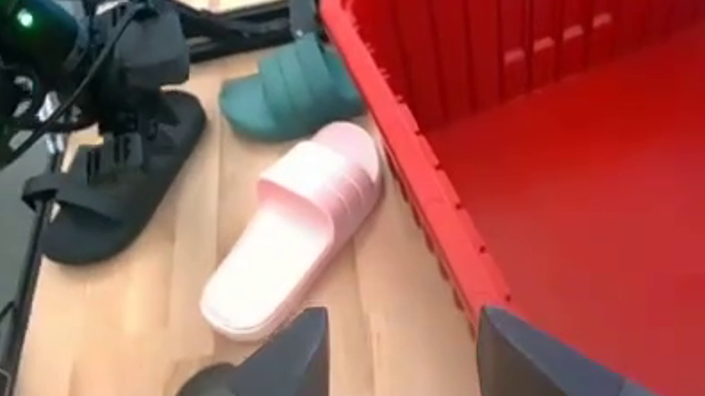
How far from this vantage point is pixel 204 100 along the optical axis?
0.722 metres

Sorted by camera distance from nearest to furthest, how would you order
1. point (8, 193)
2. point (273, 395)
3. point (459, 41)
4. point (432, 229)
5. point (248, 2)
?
point (273, 395), point (432, 229), point (459, 41), point (248, 2), point (8, 193)

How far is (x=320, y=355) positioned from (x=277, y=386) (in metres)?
0.015

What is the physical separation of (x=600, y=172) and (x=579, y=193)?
33 mm

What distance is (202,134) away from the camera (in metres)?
0.686

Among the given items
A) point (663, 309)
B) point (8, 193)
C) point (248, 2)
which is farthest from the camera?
point (8, 193)

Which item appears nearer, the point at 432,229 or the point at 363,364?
the point at 432,229

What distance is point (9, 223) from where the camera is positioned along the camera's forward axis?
5.949 feet

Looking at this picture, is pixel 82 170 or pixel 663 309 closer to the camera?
pixel 663 309

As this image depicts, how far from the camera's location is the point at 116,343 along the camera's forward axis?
1.769 ft

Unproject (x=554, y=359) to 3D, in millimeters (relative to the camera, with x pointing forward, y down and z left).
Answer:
(81, 23, -29)

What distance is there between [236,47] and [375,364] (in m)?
0.466

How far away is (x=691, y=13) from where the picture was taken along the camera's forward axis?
622 millimetres

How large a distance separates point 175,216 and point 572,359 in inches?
22.87

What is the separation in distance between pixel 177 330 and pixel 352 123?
28.9cm

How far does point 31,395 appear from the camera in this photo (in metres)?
0.521

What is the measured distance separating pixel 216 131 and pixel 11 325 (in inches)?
11.72

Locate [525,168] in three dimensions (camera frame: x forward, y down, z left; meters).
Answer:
(0.570, -0.028, -0.170)

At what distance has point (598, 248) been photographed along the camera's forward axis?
506 millimetres

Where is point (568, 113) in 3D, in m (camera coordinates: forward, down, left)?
(0.601, -0.087, -0.224)

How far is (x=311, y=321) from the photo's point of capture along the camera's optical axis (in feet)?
0.318

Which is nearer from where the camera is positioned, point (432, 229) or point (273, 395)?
point (273, 395)

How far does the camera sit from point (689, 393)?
0.423 metres
